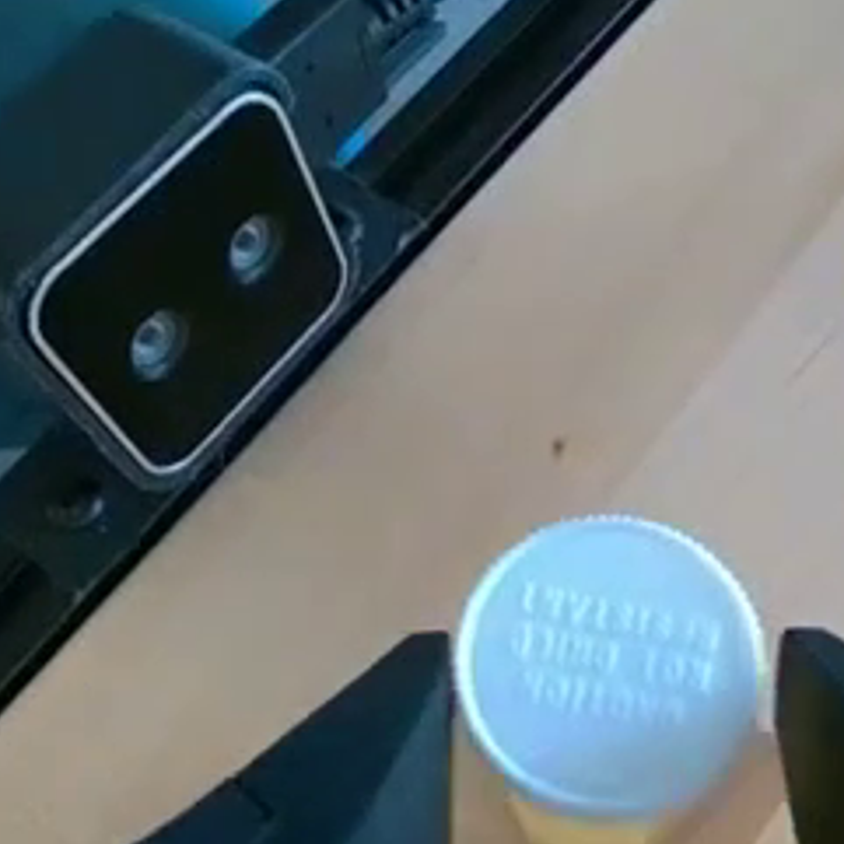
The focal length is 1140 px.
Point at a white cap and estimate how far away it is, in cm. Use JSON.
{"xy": [604, 663], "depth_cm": 9.5}
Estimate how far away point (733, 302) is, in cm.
17.9
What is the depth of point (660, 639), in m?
0.096
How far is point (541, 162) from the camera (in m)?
0.192
